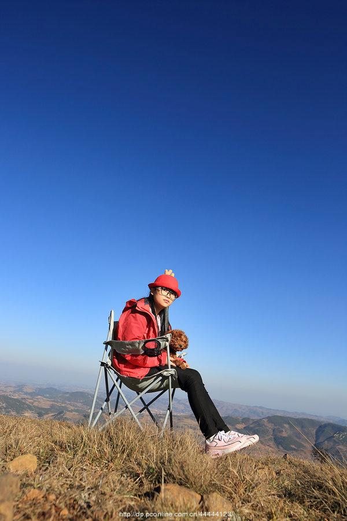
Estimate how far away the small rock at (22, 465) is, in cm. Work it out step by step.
Edge pixels: (7, 465), (37, 462)
Physical size ≈ 25.6 cm
Size in the image = √((37 − 7)² + (465 − 462)²) = 30 px
Focal length ≈ 300 px
Depth = focal length × physical size ÷ size in the image = 300 × 25.6 ÷ 30 = 256.0 cm
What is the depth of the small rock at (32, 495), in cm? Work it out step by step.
Edge pixels: (23, 497), (44, 494)
Physical size ≈ 13.8 cm
Size in the image = √((44 − 23)² + (497 − 494)²) = 21 px
Depth = focal length × physical size ÷ size in the image = 300 × 13.8 ÷ 21 = 197.1 cm
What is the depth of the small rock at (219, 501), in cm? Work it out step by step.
Edge pixels: (203, 504), (231, 504)
Physical size ≈ 19.7 cm
Size in the image = 231 − 203 = 28 px
Depth = focal length × physical size ÷ size in the image = 300 × 19.7 ÷ 28 = 211.1 cm
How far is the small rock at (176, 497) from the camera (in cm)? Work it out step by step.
Edge pixels: (159, 490), (200, 505)
Physical size ≈ 30.2 cm
Size in the image = √((200 − 159)² + (505 − 490)²) = 44 px
Depth = focal length × physical size ÷ size in the image = 300 × 30.2 ÷ 44 = 205.9 cm
